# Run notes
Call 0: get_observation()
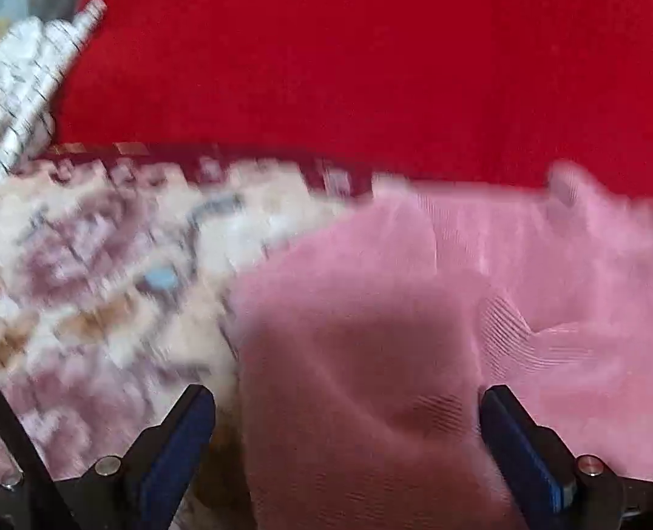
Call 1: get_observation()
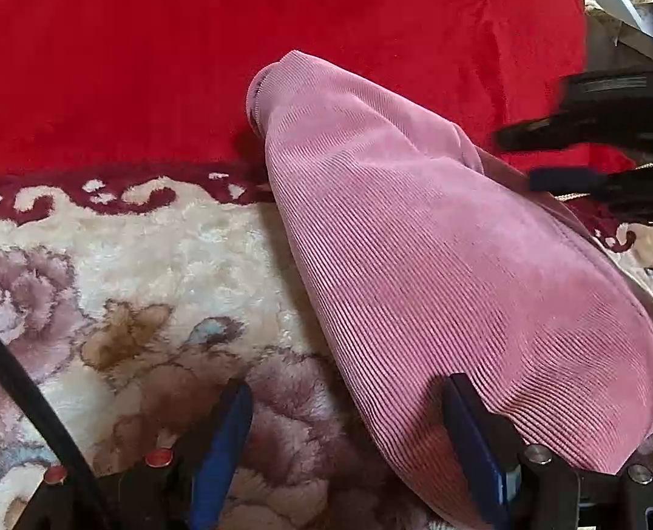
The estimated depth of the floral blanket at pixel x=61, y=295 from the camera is 17.6 centimetres.
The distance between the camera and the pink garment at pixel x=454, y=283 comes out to 13.6 centimetres.
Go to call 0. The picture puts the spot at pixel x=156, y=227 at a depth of 23.6 centimetres.
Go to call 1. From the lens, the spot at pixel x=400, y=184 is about 16.9 centimetres away.
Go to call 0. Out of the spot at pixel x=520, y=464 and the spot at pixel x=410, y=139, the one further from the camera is the spot at pixel x=410, y=139.
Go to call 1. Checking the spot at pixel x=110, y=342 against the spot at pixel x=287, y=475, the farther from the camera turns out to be the spot at pixel x=110, y=342.
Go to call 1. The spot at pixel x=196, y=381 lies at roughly 15.7 centimetres from the camera.
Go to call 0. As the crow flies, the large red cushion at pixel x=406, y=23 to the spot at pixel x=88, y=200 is 34.0 centimetres.
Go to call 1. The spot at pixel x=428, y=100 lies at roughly 37.2 centimetres from the camera.
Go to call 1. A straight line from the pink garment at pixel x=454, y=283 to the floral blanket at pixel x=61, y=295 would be 20.7 centimetres long.
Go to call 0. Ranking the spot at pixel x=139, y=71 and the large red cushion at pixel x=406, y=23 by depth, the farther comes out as the spot at pixel x=139, y=71.
